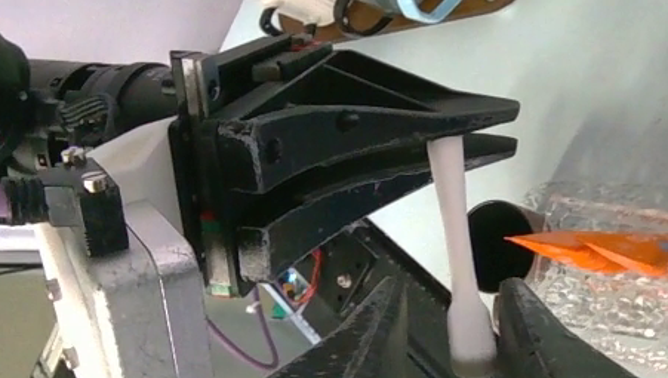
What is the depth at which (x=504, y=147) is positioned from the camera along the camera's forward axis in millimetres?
249

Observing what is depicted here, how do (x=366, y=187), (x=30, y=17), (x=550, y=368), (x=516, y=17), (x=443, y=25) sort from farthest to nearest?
(x=30, y=17)
(x=443, y=25)
(x=516, y=17)
(x=366, y=187)
(x=550, y=368)

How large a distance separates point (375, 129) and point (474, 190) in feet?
1.167

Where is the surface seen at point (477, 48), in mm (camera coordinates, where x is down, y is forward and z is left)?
(-130, 577, -132)

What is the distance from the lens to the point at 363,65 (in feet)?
0.865

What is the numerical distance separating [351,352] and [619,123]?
449mm

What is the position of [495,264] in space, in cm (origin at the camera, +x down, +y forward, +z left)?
(5.7, 47.0, -12.2)

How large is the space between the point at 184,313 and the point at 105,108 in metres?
0.099

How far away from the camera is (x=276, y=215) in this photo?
0.209 meters

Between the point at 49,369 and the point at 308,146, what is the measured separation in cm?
90.5

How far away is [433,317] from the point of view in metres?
0.575

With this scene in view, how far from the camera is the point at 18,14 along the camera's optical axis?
2.459 ft

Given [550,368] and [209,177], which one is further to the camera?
[209,177]

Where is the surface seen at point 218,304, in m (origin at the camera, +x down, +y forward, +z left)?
(0.137, 0.784, 0.132)

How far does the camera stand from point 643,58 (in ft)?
1.537

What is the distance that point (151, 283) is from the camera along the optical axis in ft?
0.507

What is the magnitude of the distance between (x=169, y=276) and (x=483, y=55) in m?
0.473

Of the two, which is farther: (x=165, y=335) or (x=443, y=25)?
(x=443, y=25)

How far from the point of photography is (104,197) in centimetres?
15.2

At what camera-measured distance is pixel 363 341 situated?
0.325 ft

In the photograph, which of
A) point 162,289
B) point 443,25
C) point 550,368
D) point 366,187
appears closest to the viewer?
point 550,368

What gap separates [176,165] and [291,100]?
0.046 meters
